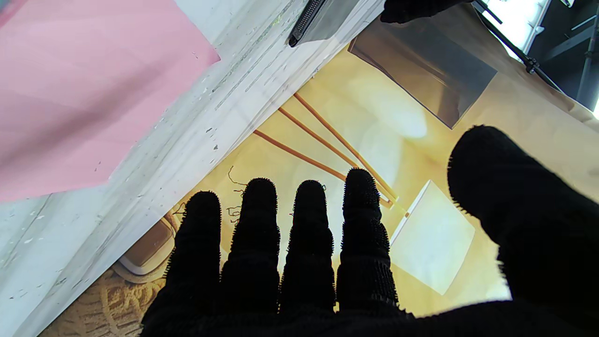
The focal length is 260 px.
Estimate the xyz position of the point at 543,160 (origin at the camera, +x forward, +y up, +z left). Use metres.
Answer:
(0.775, 0.023, -0.755)

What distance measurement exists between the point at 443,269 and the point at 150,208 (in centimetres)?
61.0

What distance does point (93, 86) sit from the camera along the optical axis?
15.0 centimetres

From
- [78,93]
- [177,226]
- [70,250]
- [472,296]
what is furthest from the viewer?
[472,296]

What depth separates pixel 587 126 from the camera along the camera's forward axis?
859mm

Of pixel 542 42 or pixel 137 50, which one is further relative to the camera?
pixel 542 42

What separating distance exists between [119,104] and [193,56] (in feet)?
0.217

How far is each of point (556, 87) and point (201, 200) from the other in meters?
1.282

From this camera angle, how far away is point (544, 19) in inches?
162.45

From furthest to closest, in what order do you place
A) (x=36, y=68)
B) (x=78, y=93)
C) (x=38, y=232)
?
(x=38, y=232) > (x=78, y=93) > (x=36, y=68)

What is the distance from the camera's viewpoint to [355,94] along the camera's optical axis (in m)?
0.698

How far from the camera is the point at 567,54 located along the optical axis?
3840 millimetres

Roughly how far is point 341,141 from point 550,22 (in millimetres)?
5822

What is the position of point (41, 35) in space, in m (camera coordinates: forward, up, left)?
(0.108, 0.057, 0.110)

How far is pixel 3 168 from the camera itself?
140mm

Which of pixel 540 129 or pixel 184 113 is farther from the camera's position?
pixel 540 129

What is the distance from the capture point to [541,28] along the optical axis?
13.622 feet

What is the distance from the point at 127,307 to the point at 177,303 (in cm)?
50.6

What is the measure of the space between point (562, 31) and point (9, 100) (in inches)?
246.75

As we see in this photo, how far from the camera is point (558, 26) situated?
4.046 meters

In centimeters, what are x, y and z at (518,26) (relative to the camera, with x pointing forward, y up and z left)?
(409.7, 231.3, -359.0)

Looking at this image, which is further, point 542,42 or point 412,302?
point 542,42

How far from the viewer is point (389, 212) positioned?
0.589 meters
